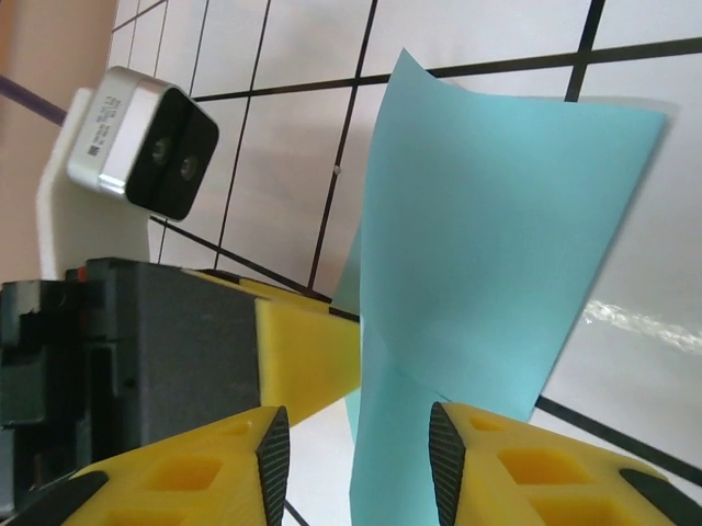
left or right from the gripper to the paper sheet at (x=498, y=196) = right
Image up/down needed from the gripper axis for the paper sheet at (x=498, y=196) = up
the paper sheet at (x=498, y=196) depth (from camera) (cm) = 14.1
